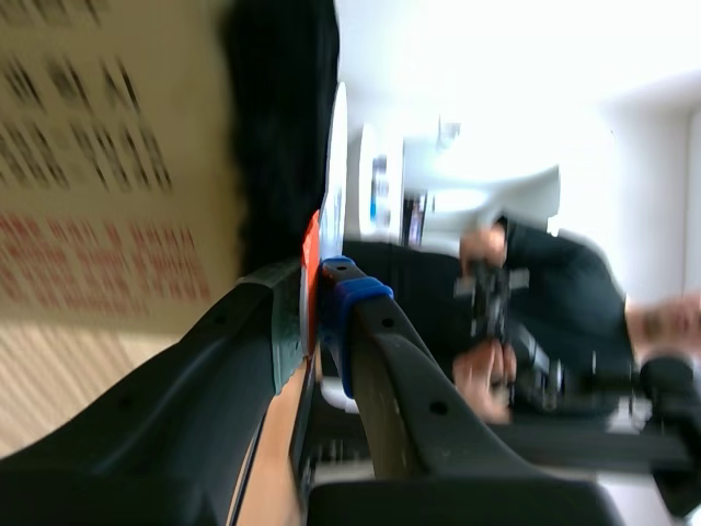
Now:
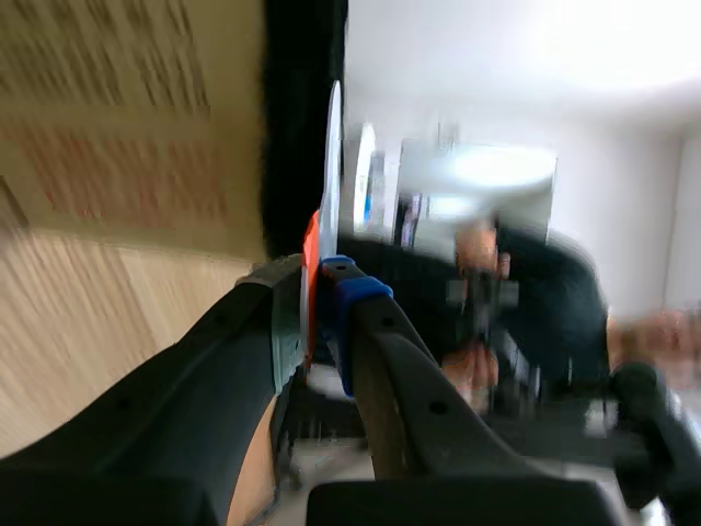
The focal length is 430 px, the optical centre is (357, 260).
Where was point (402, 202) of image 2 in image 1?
[407, 201]
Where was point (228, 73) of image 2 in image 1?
[188, 142]
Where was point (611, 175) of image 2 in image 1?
[619, 160]
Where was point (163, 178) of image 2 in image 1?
[129, 261]
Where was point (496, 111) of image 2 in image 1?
[496, 103]
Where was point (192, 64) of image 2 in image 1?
[142, 133]
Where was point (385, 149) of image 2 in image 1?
[386, 150]
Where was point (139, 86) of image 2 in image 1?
[82, 162]
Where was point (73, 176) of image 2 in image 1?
[26, 263]
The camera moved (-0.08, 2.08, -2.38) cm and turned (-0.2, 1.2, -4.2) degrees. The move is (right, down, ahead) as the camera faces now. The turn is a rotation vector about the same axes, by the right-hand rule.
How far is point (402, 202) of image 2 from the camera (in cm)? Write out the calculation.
Match in image 1: (407, 201)
Lens distortion: small
Without the rotation = (407, 201) rotated by (0.2, -1.2, 4.2) degrees = (402, 203)
Parallax in y = 203 - 202 = 1 px, too small to triangulate
Depth by eye ~ 300.3 cm
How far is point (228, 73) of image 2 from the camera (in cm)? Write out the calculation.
Match in image 1: (188, 142)
Lens distortion: small
Without the rotation = (188, 142) rotated by (0.2, -1.2, 4.2) degrees = (187, 127)
Parallax in y = 127 - 73 = 54 px
Pixels from centre = 127 - 260 = -133 px
Depth = (focal length * move down - pixels from centre * move ahead) / parallax = (430 * 2.08 - (-133) * (-2.38)) / 54 = (894.4 - 316.54) / 54 = 577.86 / 54 = 10.7 cm
